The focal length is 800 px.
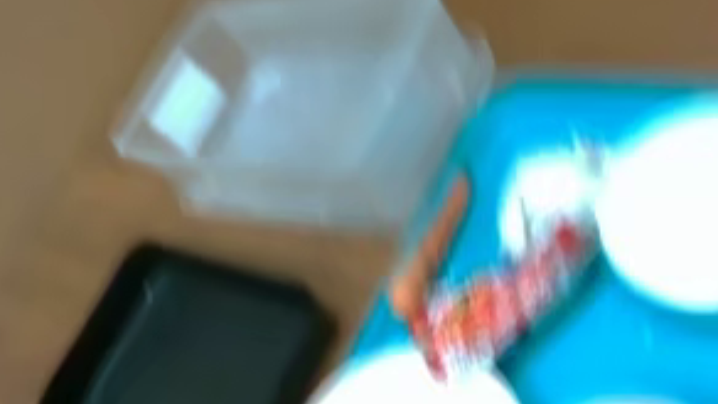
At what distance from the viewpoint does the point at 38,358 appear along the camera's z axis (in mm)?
830

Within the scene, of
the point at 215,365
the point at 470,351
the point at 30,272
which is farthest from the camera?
the point at 30,272

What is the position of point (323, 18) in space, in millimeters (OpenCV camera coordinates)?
(-33, -168, 724)

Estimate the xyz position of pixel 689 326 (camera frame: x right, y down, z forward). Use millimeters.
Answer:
(189, 70, 459)

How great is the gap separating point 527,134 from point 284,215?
9.15 inches

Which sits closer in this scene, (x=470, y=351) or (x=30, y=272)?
(x=470, y=351)

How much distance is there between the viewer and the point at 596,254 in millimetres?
486

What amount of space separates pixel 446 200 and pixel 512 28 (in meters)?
0.181

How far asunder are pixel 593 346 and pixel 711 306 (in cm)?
8.8

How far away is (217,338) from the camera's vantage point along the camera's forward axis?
0.685 m

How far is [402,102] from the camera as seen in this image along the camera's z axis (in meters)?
0.584

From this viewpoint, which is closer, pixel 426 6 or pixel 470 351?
pixel 470 351

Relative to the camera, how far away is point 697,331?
0.455 metres

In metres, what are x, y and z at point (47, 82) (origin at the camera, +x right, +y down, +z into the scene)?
(-0.384, -0.148, 0.974)

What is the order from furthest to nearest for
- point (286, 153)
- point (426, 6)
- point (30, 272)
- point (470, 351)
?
point (30, 272), point (286, 153), point (426, 6), point (470, 351)

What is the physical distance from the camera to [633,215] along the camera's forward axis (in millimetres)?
464

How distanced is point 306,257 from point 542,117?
0.745 feet

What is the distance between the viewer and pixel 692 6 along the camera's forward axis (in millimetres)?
582

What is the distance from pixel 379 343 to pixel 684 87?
10.94 inches

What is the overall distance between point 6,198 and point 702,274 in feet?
2.683

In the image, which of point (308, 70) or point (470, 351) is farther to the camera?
point (308, 70)

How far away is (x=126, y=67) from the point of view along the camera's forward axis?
1042mm

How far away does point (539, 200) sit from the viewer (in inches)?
20.17
